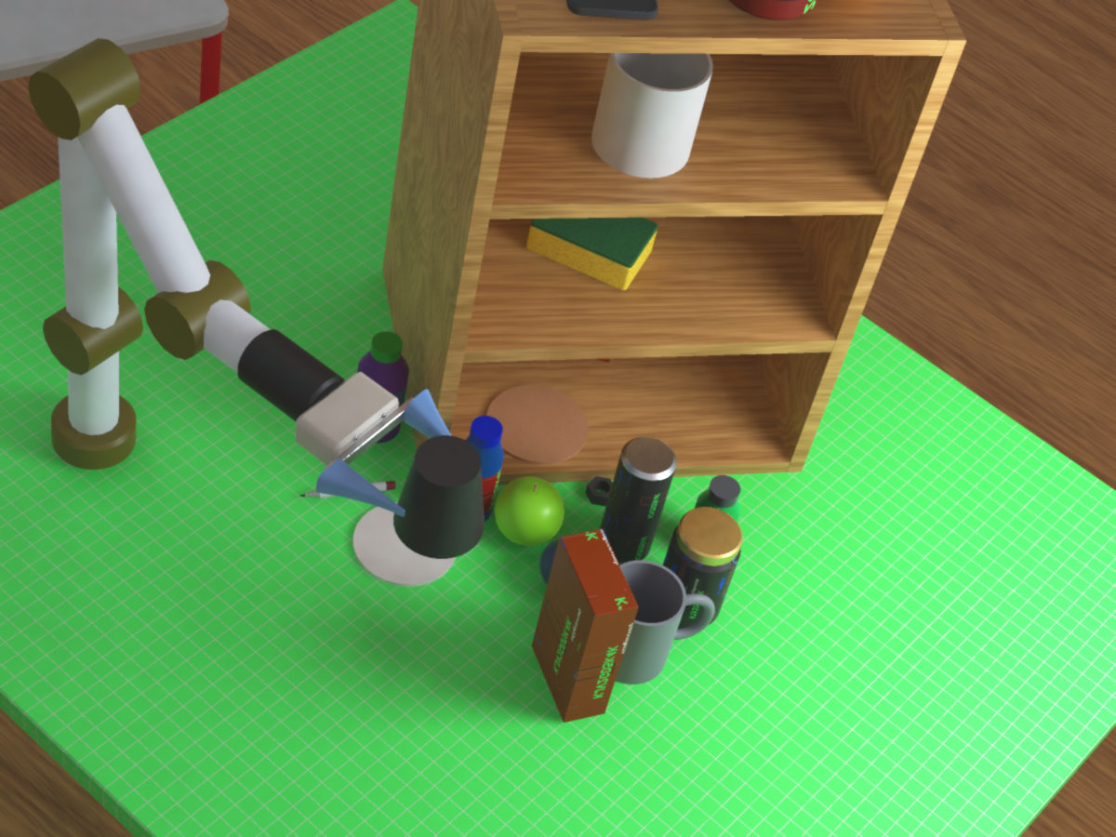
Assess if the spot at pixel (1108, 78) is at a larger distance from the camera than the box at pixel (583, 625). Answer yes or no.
yes
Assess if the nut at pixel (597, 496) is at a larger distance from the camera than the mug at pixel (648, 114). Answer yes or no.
yes
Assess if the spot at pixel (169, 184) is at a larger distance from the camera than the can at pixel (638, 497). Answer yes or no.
yes
